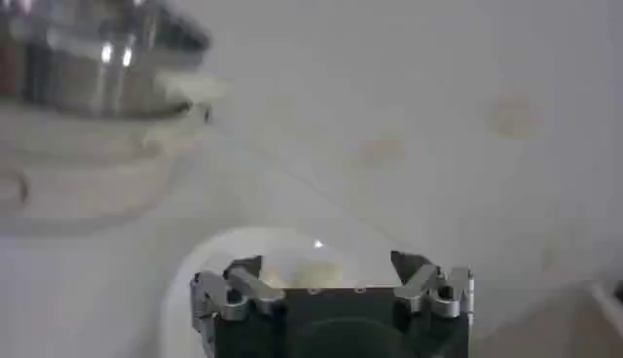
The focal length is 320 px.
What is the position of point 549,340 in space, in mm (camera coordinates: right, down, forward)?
(484, 323, 644)

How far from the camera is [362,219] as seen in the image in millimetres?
672

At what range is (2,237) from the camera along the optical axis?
11.75 inches

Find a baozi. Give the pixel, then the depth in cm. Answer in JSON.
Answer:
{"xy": [304, 272], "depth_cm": 45.1}

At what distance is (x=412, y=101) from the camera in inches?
22.34

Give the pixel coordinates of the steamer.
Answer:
[89,59]

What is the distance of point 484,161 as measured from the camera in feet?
1.843

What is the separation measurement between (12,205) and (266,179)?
1.200ft

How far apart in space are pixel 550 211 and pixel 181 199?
24.34 inches

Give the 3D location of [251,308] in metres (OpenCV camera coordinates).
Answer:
(-0.025, 0.050, 0.127)

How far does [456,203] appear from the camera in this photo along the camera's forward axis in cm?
60.3

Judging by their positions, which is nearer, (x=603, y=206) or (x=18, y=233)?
(x=18, y=233)

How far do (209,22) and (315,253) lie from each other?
0.519m

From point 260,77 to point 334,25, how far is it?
0.180m

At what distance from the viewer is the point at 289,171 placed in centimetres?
67.9

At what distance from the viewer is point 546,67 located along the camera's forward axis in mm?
486

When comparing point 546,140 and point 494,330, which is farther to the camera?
point 494,330

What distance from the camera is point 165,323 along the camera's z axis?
295 mm
